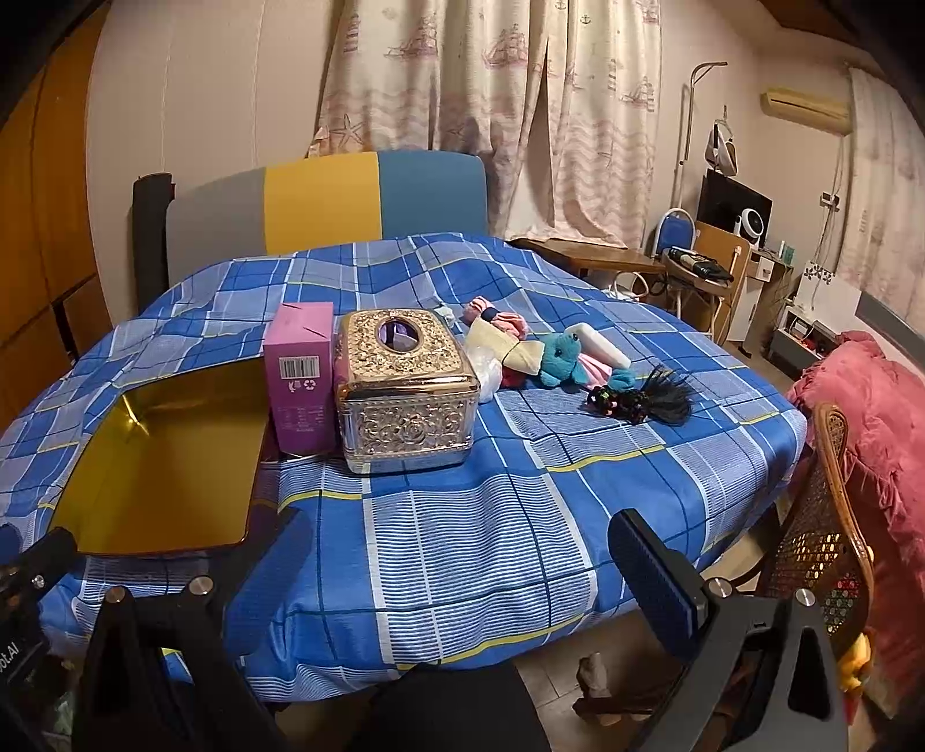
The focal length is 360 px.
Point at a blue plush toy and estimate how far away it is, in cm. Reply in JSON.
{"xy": [560, 364], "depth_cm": 45.7}
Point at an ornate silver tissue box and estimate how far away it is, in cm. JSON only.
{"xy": [406, 387], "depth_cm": 27.7}
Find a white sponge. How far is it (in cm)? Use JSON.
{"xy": [595, 346], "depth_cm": 46.0}
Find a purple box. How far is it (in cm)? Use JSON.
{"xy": [296, 341], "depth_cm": 26.3}
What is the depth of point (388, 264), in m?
0.878
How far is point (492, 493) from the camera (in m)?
0.302
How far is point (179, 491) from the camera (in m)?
0.278
